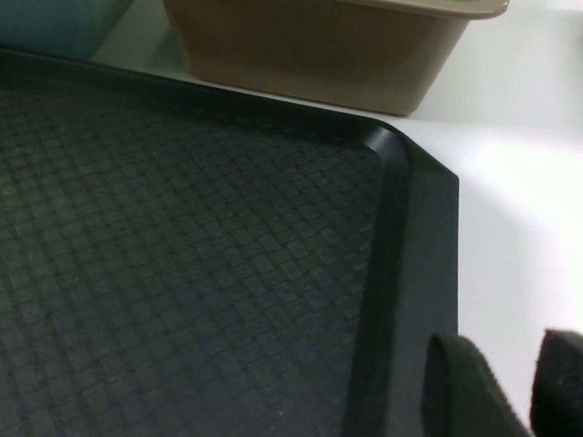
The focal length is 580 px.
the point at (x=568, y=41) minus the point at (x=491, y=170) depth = 154 millimetres
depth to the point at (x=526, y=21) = 553 millimetres
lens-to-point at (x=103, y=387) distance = 234 millimetres
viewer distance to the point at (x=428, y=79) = 380 millimetres
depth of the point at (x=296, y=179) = 342 millimetres
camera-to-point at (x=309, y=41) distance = 368 millimetres
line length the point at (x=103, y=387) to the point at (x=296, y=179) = 161 millimetres
